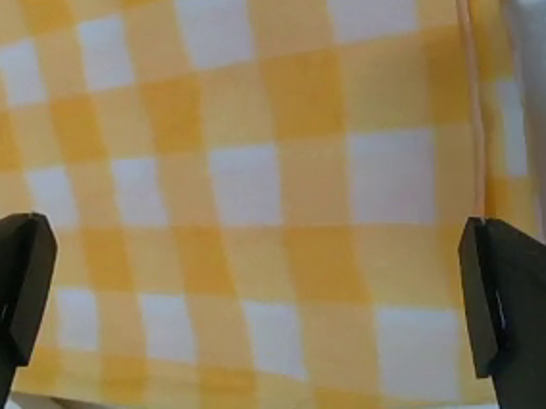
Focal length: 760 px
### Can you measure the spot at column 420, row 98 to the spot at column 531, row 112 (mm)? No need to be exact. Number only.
29

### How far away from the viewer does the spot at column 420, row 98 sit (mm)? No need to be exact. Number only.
201

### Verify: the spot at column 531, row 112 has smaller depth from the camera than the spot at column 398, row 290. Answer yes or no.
yes

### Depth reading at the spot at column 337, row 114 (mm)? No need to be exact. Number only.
218

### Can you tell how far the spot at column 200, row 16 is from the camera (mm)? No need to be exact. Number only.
234

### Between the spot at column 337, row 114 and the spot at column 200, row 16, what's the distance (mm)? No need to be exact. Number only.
55

